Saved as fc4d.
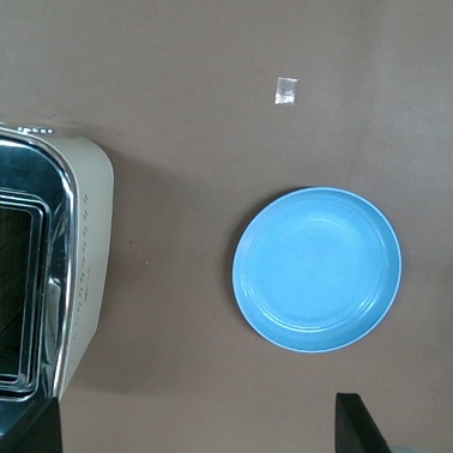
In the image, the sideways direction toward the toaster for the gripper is left.
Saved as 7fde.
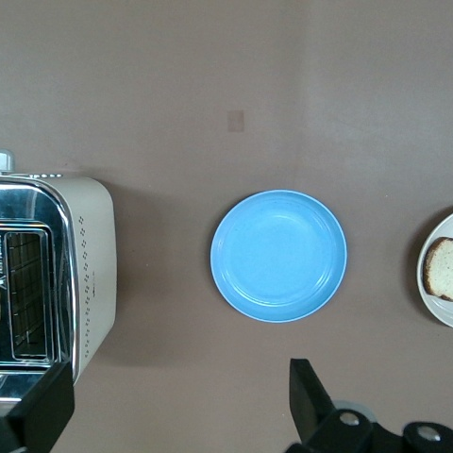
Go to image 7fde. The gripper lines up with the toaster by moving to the left.
